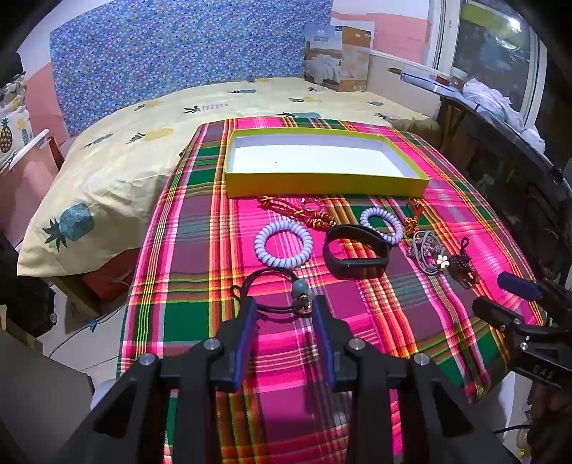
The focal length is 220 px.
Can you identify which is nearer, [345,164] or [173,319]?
[173,319]

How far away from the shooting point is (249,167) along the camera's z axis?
0.966ft

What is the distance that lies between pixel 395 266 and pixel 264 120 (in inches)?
16.42

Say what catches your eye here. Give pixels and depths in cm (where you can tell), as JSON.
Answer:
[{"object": "black beaded hair tie", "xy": [282, 291]}, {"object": "plaid cloth", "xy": [200, 278], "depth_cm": 17.8}]

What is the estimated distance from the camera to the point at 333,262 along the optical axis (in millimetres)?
185

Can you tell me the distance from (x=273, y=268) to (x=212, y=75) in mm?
1479

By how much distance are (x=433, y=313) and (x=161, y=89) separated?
1.556 meters

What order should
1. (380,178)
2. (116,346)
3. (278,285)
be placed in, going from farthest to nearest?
1. (116,346)
2. (380,178)
3. (278,285)

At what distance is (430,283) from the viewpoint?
18.5 cm

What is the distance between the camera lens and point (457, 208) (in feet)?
0.914

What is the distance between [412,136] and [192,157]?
0.544 meters

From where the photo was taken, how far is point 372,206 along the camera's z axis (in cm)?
25.5

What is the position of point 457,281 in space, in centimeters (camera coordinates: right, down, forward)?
(19.5, 4.1, 18.6)

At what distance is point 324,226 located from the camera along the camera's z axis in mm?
221

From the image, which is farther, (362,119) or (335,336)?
(362,119)

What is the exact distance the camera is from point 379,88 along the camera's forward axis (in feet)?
3.899

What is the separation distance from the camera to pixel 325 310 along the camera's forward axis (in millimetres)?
107

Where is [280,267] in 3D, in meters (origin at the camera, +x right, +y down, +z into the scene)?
(-0.002, 0.019, 0.188)
